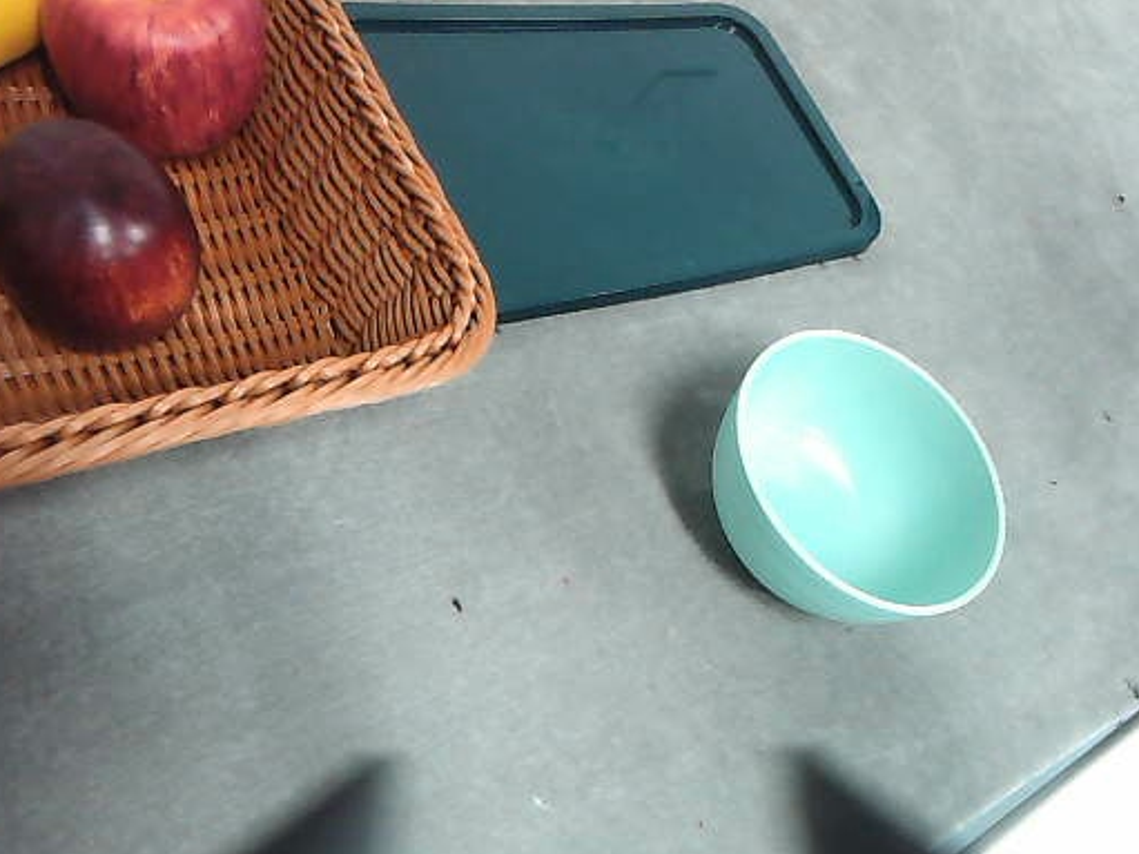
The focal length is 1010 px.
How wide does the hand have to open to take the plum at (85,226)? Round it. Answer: 6 centimeters or so.
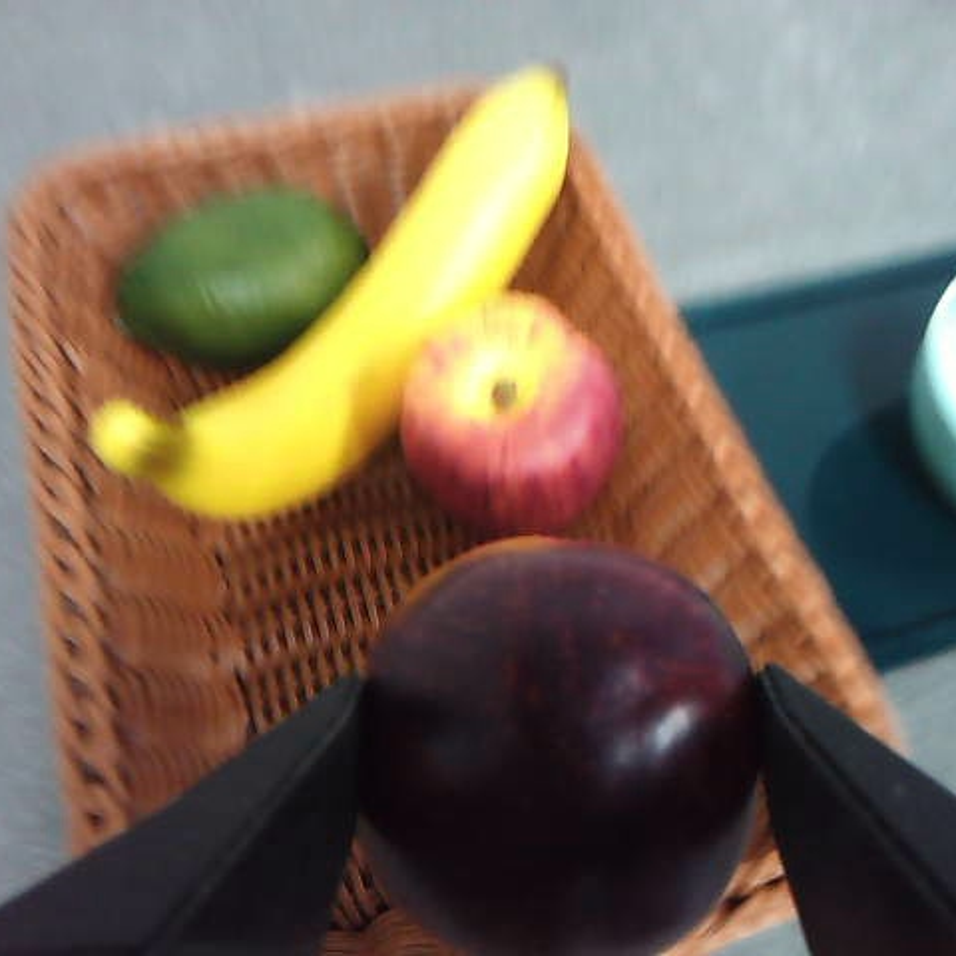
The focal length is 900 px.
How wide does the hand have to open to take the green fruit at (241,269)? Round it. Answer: 7 centimeters or so.
